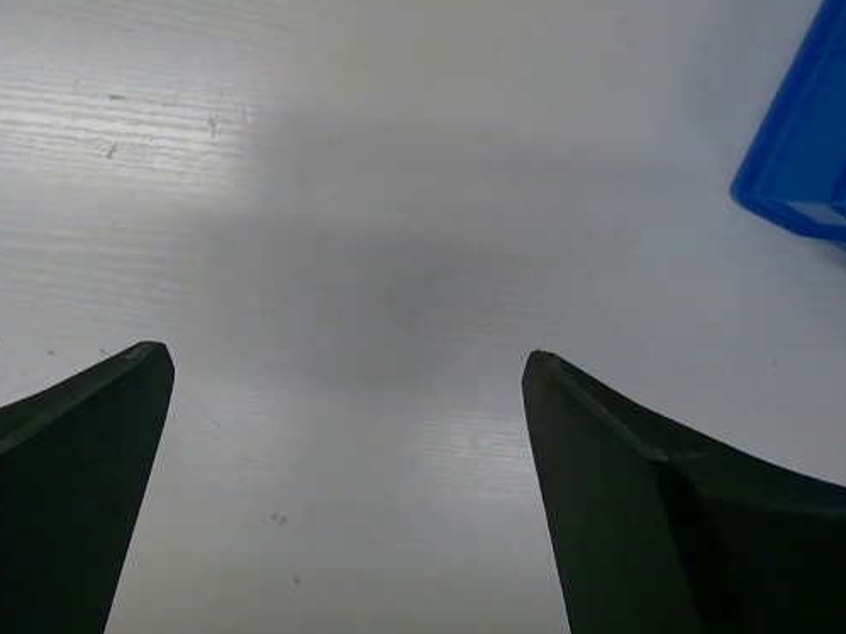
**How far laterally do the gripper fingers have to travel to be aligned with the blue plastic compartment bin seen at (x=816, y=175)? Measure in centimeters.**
22.2 cm to the right.

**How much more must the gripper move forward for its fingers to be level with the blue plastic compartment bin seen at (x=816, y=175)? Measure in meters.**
0.166 m.

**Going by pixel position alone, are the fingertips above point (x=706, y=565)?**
Yes.

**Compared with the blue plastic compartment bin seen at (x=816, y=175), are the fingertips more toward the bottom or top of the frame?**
Bottom.

